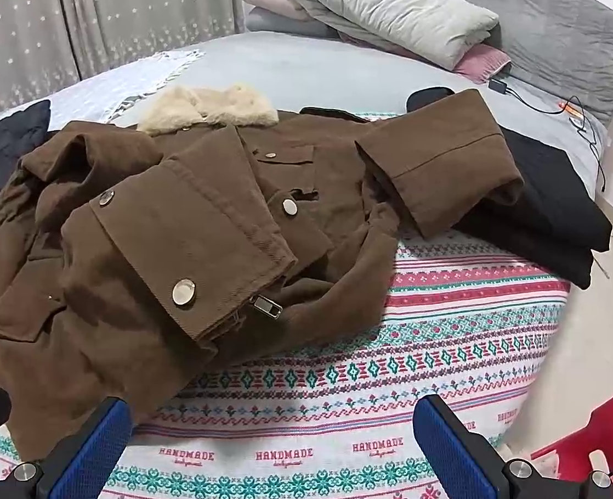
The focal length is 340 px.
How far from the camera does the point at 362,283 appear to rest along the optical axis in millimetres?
272

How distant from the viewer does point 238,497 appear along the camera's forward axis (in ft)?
0.56

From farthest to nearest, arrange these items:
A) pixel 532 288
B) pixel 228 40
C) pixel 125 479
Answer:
pixel 228 40 → pixel 532 288 → pixel 125 479

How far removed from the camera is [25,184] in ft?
1.04

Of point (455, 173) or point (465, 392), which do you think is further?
point (455, 173)

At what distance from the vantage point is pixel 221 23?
2.06 m

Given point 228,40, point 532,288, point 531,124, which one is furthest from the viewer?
point 228,40

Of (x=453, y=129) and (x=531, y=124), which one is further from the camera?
(x=531, y=124)

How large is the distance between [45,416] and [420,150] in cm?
42.7

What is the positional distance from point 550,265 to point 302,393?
0.33 metres

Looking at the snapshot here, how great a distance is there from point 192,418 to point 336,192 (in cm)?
28.4

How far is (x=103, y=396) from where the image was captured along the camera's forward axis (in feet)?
0.61

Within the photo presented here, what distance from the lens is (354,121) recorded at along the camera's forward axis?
1.788 ft

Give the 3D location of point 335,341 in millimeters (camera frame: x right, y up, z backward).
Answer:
(25, -76, -272)

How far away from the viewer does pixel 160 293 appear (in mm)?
166

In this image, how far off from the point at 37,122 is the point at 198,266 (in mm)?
508

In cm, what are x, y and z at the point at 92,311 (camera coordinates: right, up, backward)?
(-15.2, -4.0, -20.3)

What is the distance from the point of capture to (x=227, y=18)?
2065mm

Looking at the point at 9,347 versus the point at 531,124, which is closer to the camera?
the point at 9,347

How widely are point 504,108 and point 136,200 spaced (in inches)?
38.17

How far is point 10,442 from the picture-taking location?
0.16 metres

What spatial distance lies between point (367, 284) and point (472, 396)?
0.13m

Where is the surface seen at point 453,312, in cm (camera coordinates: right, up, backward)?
(14.3, -5.6, -30.0)
